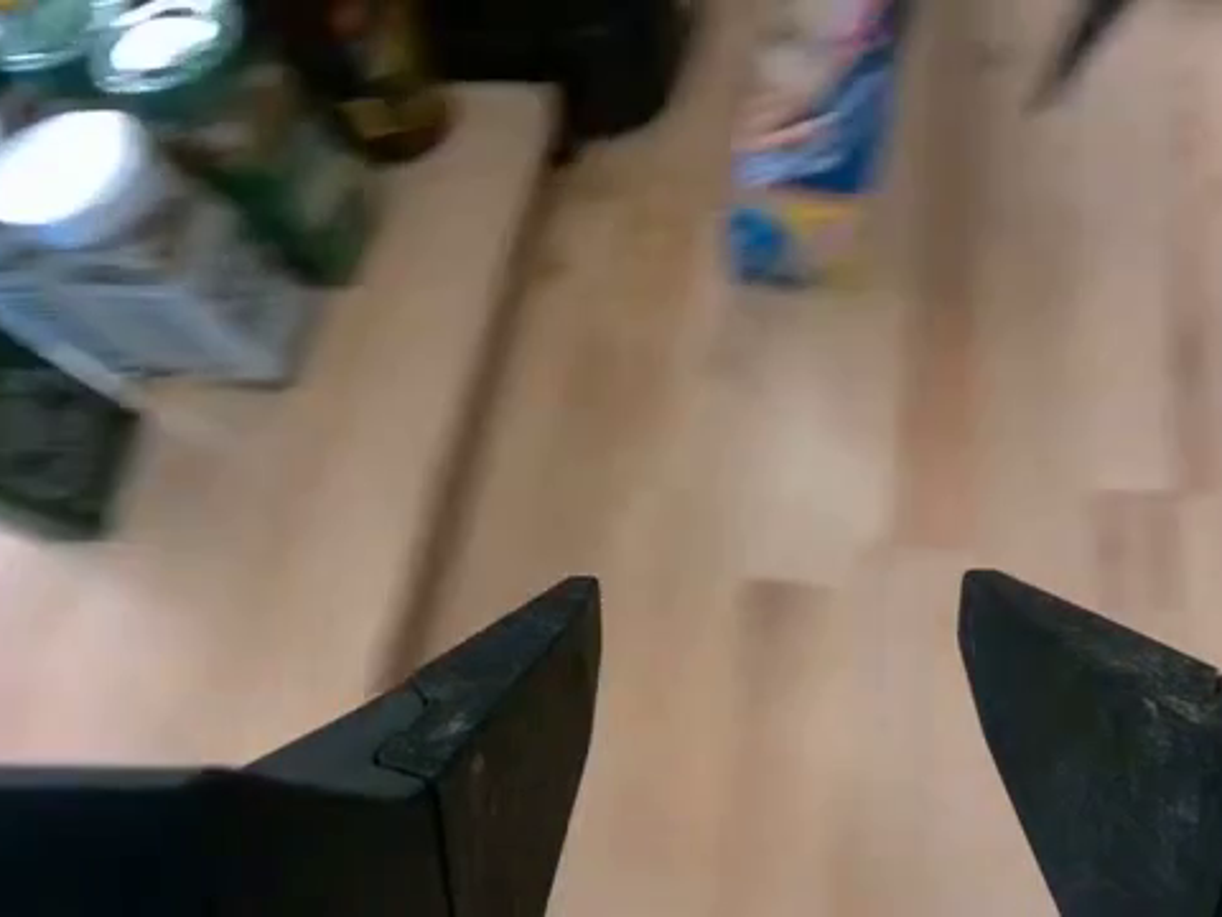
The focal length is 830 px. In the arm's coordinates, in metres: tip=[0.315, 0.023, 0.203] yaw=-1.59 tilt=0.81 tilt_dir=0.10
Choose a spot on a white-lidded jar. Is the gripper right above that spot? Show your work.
White-lidded jar: pixel (176, 291)
Spot straight below the gripper: (798, 774)
Offset right in the picture ≈ -0.196 m
Offset up in the picture ≈ 0.140 m
Picture right, in the arm's axes = (cos(yaw), sin(yaw)) = (cos(-1.59), sin(-1.59)) = (-0.019, -1.000)
Picture up, in the arm's axes = (-sin(yaw), cos(yaw)) = (1.000, -0.019)
Move = offset right * picture right + offset up * picture up = -0.196 * (-0.019, -1.000) + 0.140 * (1.000, -0.019) = (0.144, 0.193) m
Target = tip + move = (0.315, 0.023) + (0.144, 0.193) = (0.459, 0.216) m
Distance to move = sqrt(0.144^2 + 0.193^2) = 0.241 m
Lined up (within 0.02 m)? 0.241 >= 0.02, so no
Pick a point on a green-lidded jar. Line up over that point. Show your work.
Green-lidded jar: pixel (217, 98)
Spot straight below the gripper: (798, 774)
Offset right in the picture ≈ -0.176 m
Offset up in the picture ≈ 0.195 m
Picture right, in the arm's axes = (cos(yaw), sin(yaw)) = (cos(-1.59), sin(-1.59)) = (-0.019, -1.000)
Picture up, in the arm's axes = (-sin(yaw), cos(yaw)) = (1.000, -0.019)
Move = offset right * picture right + offset up * picture up = -0.176 * (-0.019, -1.000) + 0.195 * (1.000, -0.019) = (0.198, 0.172) m
Target = tip + move = (0.315, 0.023) + (0.198, 0.172) = (0.513, 0.195) m
Distance to move = sqrt(0.198^2 + 0.172^2) = 0.262 m
Lined up before moving (within 0.02 m)? 0.262 >= 0.02, so no
